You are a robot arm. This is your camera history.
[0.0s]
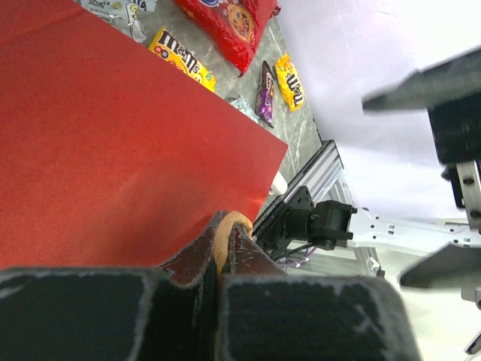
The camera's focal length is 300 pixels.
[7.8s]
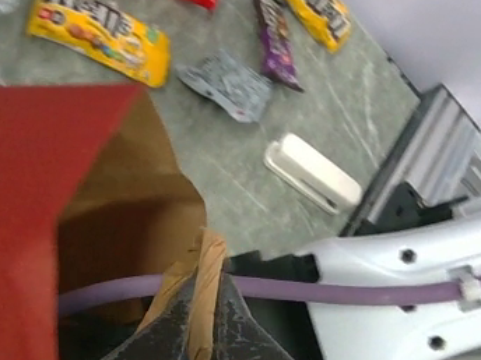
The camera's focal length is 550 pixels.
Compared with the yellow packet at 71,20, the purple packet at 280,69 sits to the right in the photo.
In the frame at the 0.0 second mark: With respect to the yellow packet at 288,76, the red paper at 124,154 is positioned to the left in the frame.
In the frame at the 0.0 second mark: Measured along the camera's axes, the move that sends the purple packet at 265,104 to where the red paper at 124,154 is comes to 12 cm to the left, 13 cm down and 39 cm back.
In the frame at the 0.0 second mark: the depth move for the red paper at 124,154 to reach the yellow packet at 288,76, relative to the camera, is farther
